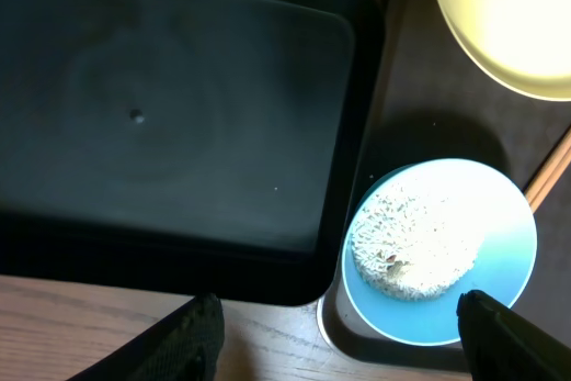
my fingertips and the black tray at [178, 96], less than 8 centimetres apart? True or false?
False.
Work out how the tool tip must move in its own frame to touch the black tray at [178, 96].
9.8 centimetres left, 2.5 centimetres up and 14.9 centimetres forward.
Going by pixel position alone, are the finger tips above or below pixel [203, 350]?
Above.
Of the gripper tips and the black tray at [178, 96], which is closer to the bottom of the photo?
The gripper tips.
